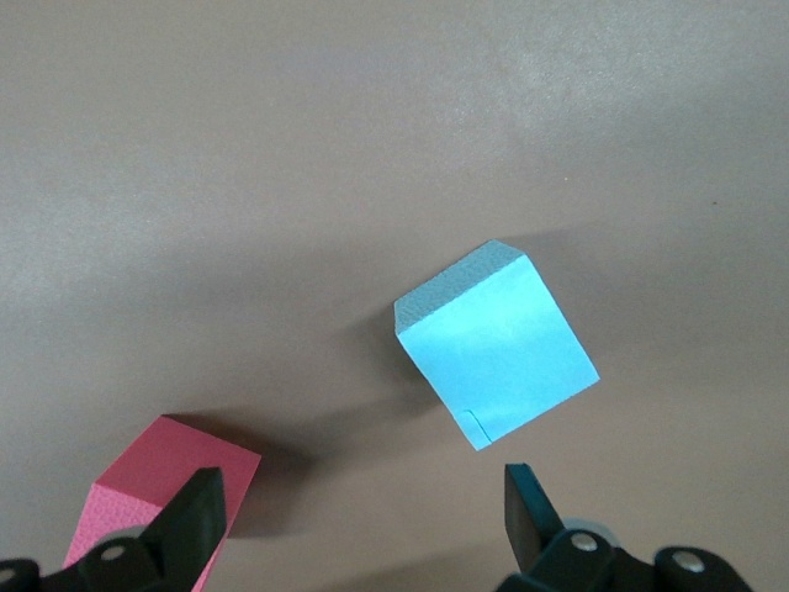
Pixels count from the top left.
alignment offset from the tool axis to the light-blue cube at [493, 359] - 1.9 inches to the right, then 1.3 inches up
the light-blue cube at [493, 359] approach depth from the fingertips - 1.0 inches
